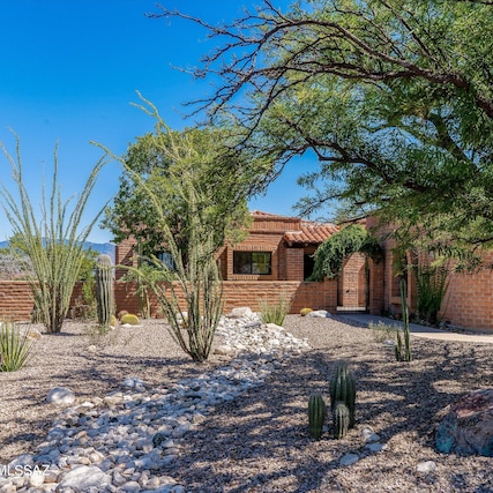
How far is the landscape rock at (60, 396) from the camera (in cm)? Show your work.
Endpoints: (45, 397), (75, 397)
Real size ~ 35.2 cm
Size in pixels = 75 - 45 = 30 px
Focal length ~ 480 px
Depth = focal length * real size / size in pixels = 480 * 35.2 / 30 = 563.2 cm
